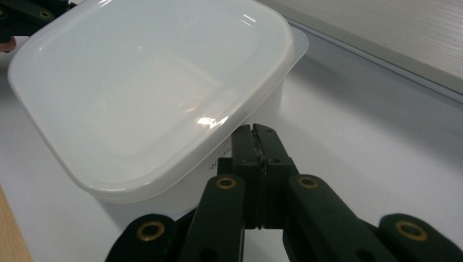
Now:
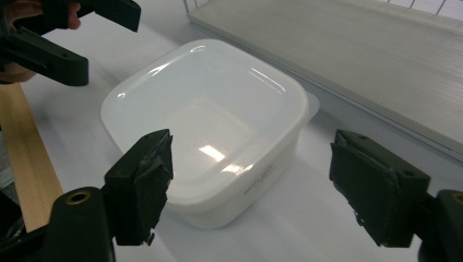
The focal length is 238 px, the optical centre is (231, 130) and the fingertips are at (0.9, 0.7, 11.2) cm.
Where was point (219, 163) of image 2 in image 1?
[173, 126]
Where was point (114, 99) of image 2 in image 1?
[30, 55]
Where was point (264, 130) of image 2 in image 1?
[233, 80]
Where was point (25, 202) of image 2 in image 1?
out of view
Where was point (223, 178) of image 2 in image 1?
[175, 148]
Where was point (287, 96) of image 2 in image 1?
[265, 33]
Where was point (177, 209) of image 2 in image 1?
[106, 197]
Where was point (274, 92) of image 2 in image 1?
[246, 27]
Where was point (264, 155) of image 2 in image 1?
[232, 114]
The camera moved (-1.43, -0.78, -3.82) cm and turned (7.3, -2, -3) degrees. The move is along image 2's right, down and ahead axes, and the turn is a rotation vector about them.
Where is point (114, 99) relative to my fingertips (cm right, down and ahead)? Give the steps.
Same point in image 1: (30, 55)
Lens distortion: small
Corrected for the turn = (30, 55) rotated by (-7.3, 2, 3) degrees = (53, 79)
Disparity in x = 53 - 114 = -61 px
Pixels from centre = 53 - 231 = -178 px
Depth = (focal length * move right - pixels from centre * move ahead) / disparity = (238 * (-1.43) - (-178) * (-3.82)) / (-61) = (-340.34 - 679.96) / (-61) = -1020.3 / (-61) = 16.7 cm
Right of the camera = (x - centre x) * depth / focal length = (114 - 231) * 16.7 / 238 = -8.2 cm
Down from the camera = (y - centre y) * depth / focal length = (99 - 130) * 16.7 / 238 = -2.2 cm
From the fingertips = (right, down, depth) - fingertips = (-8.2, -2.2, 16.7) - (0.9, 0.7, 11.2) = (-9.1, -2.9, 5.5) cm
Between the fingers? no
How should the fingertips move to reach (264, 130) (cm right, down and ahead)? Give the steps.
Same point in image 1: (233, 80)
Lens distortion: small
Corrected for the turn = (233, 80) rotated by (-7.3, 2, 3) degrees = (243, 111)
Disparity in x = 243 - 264 = -21 px
Pixels from centre = 243 - 231 = 12 px
Depth = (focal length * move right - pixels from centre * move ahead) / disparity = (238 * (-1.43) - 12 * (-3.82)) / (-21) = (-340.34 - (-45.84)) / (-21) = -294.5 / (-21) = 14.0 cm
Right of the camera = (x - centre x) * depth / focal length = (264 - 231) * 14.0 / 238 = 1.9 cm
Down from the camera = (y - centre y) * depth / focal length = (130 - 130) * 14.0 / 238 = 0.0 cm
From the fingertips = (right, down, depth) - fingertips = (1.9, 0.0, 14.0) - (0.9, 0.7, 11.2) = (1.0, -0.7, 2.8) cm
Between the fingers? no
